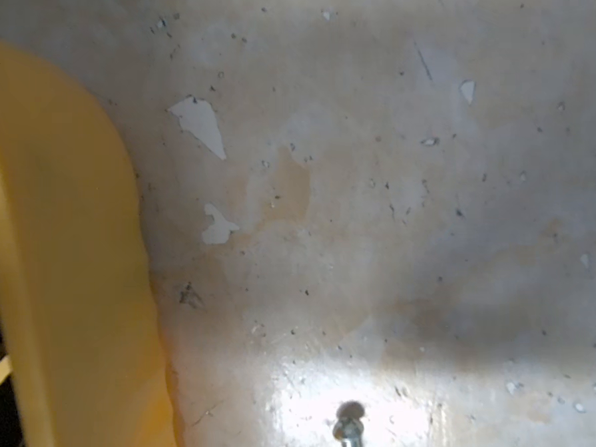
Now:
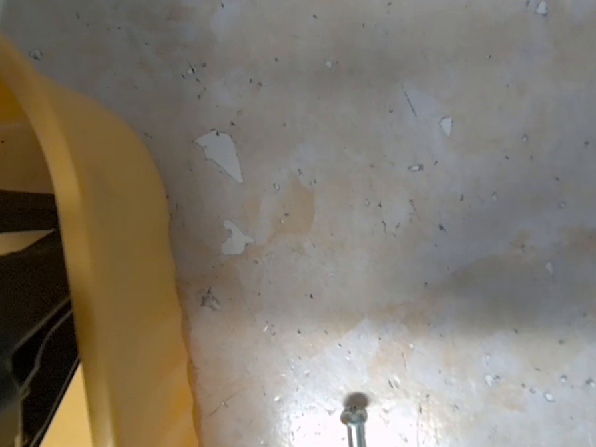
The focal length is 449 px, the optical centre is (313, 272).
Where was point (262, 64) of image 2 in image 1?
[247, 16]
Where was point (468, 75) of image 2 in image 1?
[495, 29]
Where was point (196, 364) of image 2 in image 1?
[176, 368]
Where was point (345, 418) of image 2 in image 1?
[338, 432]
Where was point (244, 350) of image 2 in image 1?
[230, 353]
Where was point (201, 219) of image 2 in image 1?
[178, 203]
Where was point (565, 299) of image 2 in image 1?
out of view
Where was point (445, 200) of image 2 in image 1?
[464, 181]
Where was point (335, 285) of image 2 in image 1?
[335, 280]
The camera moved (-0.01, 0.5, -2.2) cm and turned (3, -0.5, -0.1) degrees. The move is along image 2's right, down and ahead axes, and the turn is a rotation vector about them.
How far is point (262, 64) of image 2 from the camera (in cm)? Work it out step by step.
Same point in image 1: (247, 16)
Lens distortion: small, but non-square pixels can throw off triangulation
Estimated depth ≈ 15.1 cm
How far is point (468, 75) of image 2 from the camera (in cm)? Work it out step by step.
Same point in image 1: (495, 29)
Lens distortion: small, but non-square pixels can throw off triangulation
Estimated depth ≈ 14.4 cm
